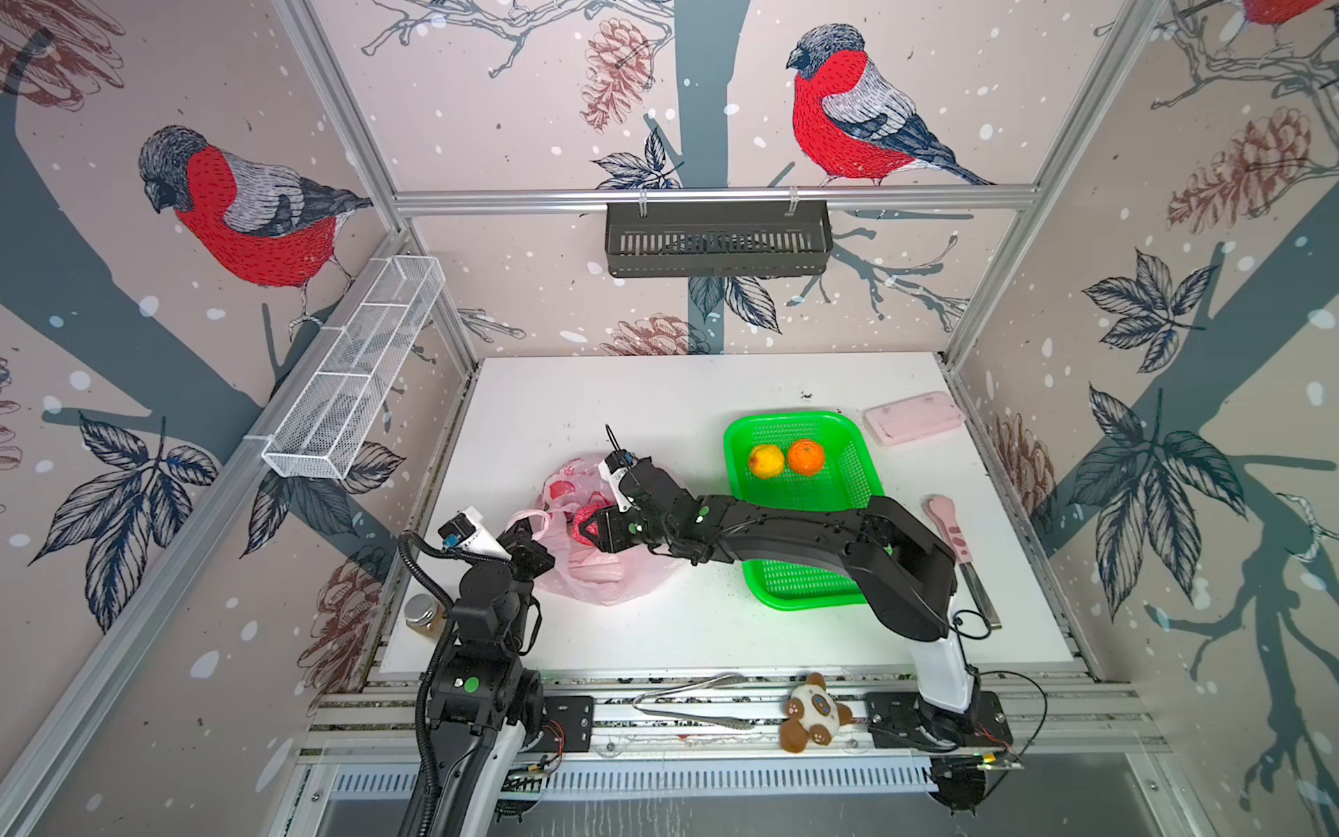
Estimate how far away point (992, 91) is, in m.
0.852
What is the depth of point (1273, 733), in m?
0.583
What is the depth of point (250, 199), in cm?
68.1
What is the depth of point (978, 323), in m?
1.194
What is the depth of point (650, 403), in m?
1.181
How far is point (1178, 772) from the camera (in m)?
0.710
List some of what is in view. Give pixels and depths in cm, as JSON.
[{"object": "orange fruit", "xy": [805, 456], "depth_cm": 98.7}, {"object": "white wire mesh shelf", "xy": [321, 426], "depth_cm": 72.2}, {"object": "metal tongs", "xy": [727, 680], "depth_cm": 78.2}, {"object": "small glass jar", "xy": [425, 608], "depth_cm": 75.0}, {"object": "brown white plush toy", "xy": [814, 715], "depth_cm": 72.5}]
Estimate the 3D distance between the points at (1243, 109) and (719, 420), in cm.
88.7
